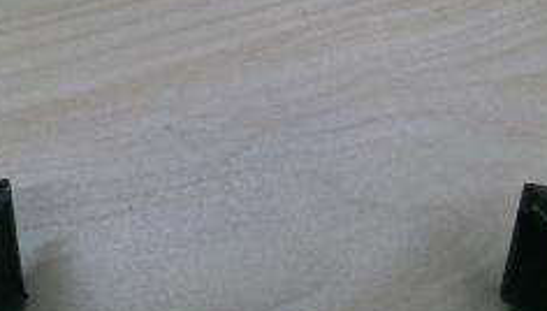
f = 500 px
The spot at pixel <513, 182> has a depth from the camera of 11.9 cm.
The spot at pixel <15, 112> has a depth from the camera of 11.4 cm.
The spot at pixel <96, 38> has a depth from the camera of 12.6 cm.
